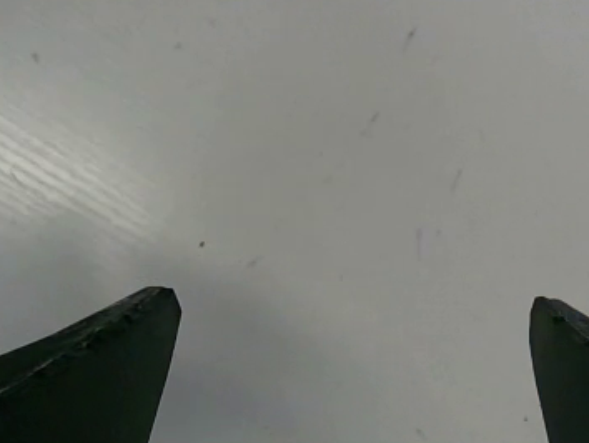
- Give the depth of the point at (433, 25) relative to the camera.
- 15.0 in.
- Which is the far one, the point at (290, 102) or the point at (581, 90)?
- The point at (581, 90).
- Give an estimate of the distance between the point at (581, 90) and the point at (12, 155).
- 13.3 in.
- farther from camera: the point at (12, 155) or the point at (380, 425)?
- The point at (380, 425).
